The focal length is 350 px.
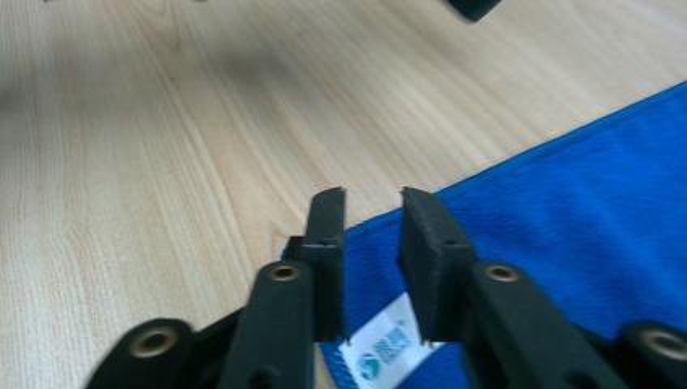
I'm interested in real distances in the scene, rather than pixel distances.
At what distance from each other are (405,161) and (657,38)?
0.585 ft

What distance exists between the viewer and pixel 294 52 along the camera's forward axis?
0.208 m

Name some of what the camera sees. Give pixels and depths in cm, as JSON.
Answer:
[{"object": "wooden table", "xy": [164, 162], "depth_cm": 16.8}, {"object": "blue cloth", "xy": [569, 219], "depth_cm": 14.4}]

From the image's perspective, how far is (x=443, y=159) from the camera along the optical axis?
6.48 inches

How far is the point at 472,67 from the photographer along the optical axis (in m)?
0.197

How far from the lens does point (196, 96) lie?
0.191 m

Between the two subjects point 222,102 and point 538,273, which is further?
point 222,102

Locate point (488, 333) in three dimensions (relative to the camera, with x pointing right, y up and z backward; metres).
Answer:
(0.025, -0.023, -0.059)

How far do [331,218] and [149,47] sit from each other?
19.7 centimetres

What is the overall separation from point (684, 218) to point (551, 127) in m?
0.064

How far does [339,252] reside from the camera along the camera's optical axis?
7.4 centimetres

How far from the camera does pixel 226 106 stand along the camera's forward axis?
0.612 ft

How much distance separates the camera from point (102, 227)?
151 millimetres

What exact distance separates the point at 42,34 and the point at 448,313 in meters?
0.290

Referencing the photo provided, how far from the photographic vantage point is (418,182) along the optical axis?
159 millimetres

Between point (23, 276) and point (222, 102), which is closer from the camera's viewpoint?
point (23, 276)

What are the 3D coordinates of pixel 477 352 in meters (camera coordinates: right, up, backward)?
(0.025, -0.030, -0.066)

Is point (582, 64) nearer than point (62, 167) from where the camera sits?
No
